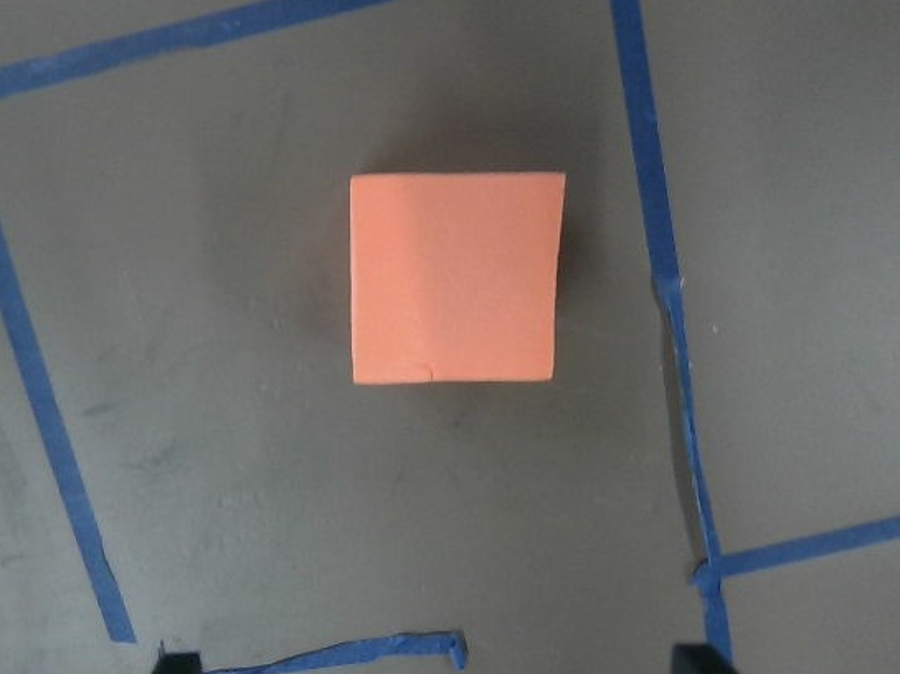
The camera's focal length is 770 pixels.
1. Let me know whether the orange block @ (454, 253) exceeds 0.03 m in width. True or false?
true
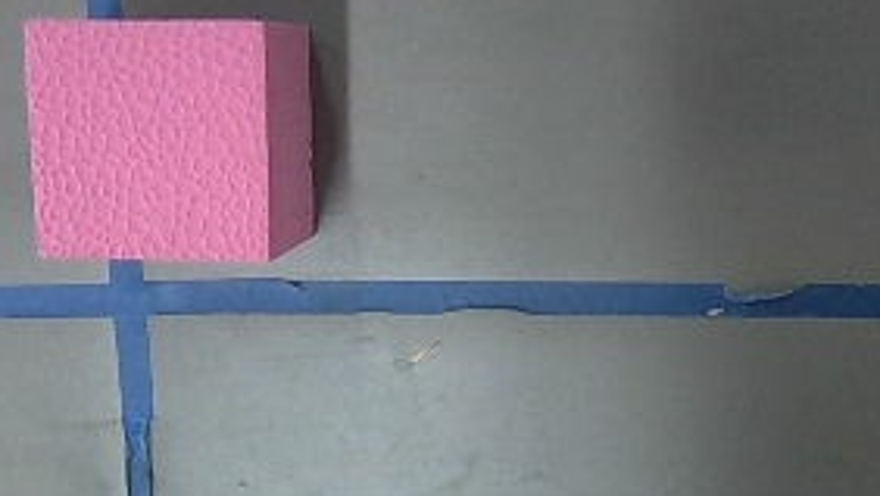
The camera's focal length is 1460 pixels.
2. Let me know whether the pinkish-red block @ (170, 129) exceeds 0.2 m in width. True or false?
false
